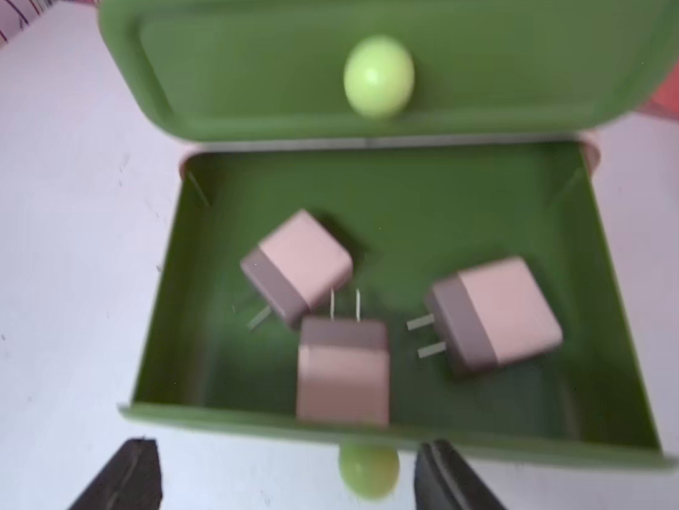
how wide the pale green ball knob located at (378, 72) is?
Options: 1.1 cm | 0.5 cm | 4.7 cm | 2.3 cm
2.3 cm
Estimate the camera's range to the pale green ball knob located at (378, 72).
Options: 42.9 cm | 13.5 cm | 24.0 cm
13.5 cm
